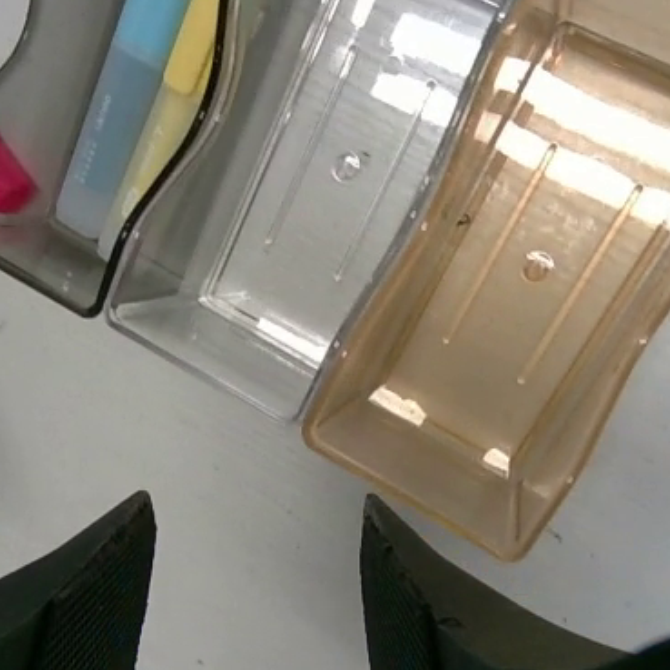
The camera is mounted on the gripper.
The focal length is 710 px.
What lateral offset separates the yellow-ended highlighter at column 189, row 64 from the gripper's fingertips (inches)? Use signs: + is left.
1.2
What is the remaining forward travel for the fingers to reach the yellow-ended highlighter at column 189, row 64 (inches)?
7.4
